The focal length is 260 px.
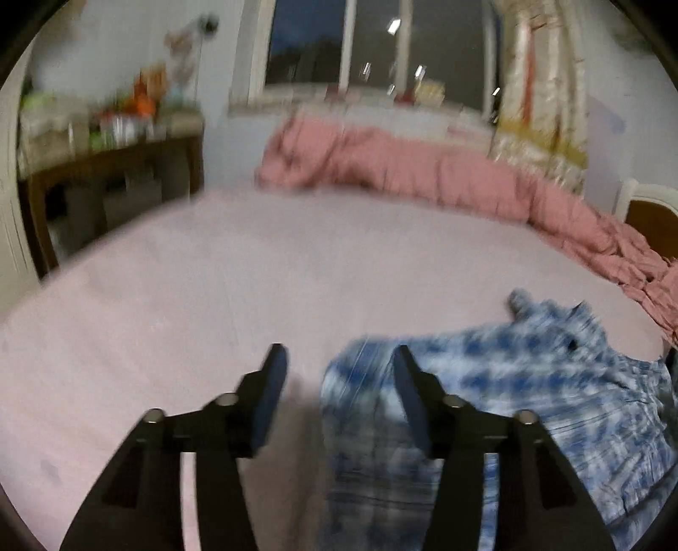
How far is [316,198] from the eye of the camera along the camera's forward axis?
673 mm

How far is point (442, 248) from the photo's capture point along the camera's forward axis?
463 mm

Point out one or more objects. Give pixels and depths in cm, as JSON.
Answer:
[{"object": "shirt", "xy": [487, 403], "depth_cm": 17.7}, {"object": "bed", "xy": [212, 276], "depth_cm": 31.2}]

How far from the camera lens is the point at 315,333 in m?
0.246

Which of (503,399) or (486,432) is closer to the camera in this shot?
(486,432)

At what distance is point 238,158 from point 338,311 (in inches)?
45.33

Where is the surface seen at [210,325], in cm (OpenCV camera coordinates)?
(-12.6, 4.2, 23.7)

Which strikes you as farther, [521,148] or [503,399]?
[521,148]

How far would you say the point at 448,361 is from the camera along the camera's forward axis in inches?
8.67

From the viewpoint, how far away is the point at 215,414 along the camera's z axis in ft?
0.224

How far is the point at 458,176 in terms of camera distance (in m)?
0.708

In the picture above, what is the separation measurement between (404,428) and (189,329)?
211 millimetres

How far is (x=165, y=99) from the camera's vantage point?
846 millimetres

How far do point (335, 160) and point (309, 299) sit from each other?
0.556 m

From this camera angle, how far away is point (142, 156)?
745 mm

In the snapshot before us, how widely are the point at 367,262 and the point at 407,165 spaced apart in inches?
19.78

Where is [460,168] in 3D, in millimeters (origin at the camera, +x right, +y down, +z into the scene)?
(398, -369, 709)

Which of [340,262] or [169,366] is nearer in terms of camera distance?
[169,366]
